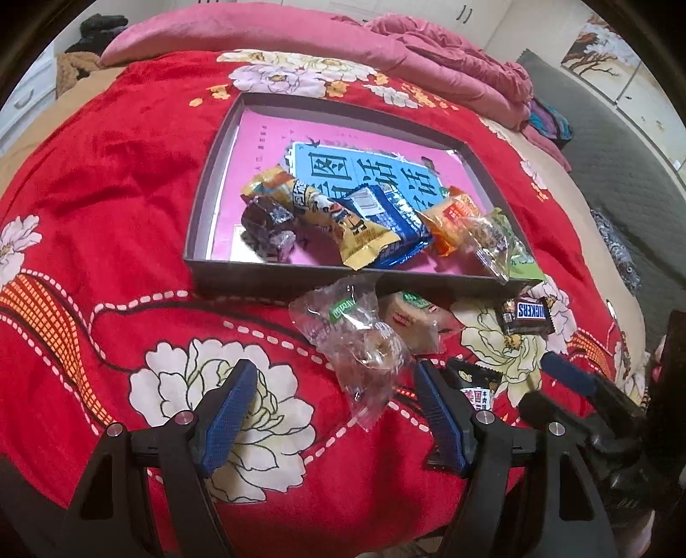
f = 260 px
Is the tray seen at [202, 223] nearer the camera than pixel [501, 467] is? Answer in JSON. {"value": false}
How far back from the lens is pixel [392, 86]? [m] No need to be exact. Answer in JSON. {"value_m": 0.38}
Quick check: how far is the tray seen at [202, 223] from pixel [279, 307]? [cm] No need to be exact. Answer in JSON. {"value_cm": 7}
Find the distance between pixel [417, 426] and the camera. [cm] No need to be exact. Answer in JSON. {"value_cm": 15}
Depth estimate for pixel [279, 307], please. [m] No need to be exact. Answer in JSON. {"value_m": 0.15}
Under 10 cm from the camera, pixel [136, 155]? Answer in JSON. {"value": false}
